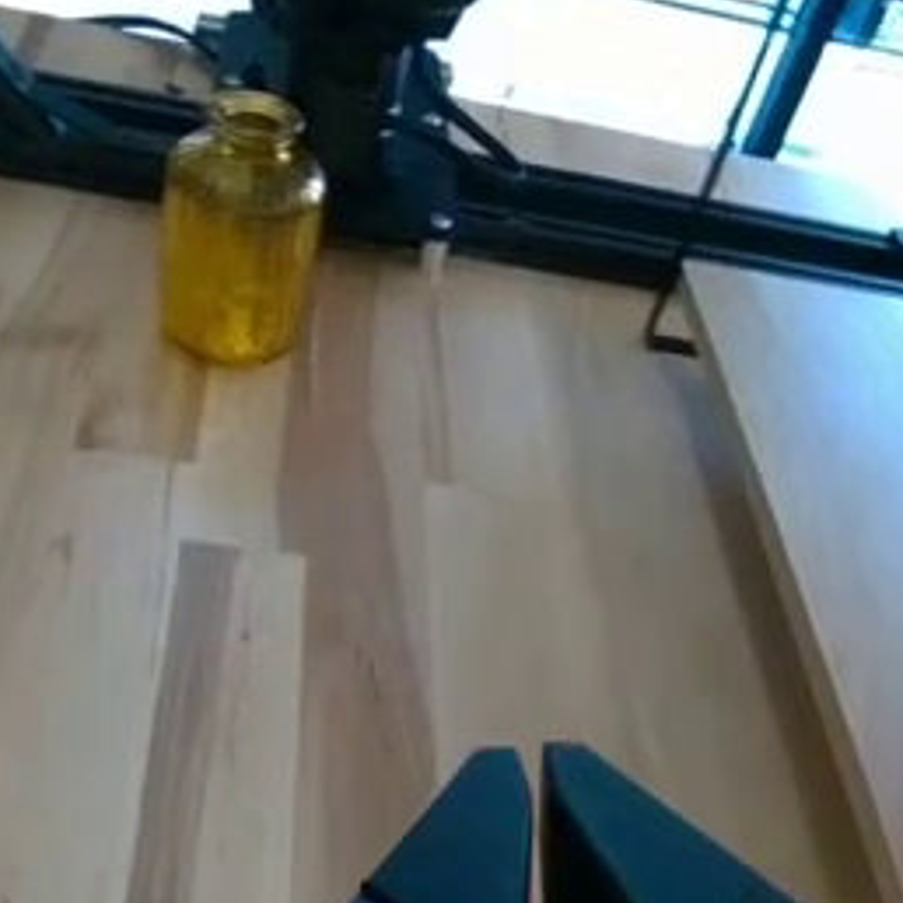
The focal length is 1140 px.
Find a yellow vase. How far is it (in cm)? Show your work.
Location: (243, 190)
Endpoints: (243, 92), (243, 362)
Span in the image = 362 - 92 = 270 px
Real span ≈ 10.1 cm
Distance from the camera = focal length * real span / span in the image = 1140 * 10.1 / 270 = 42.6 cm
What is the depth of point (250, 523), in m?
0.411
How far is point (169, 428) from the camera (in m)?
0.436
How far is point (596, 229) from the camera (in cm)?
58.4
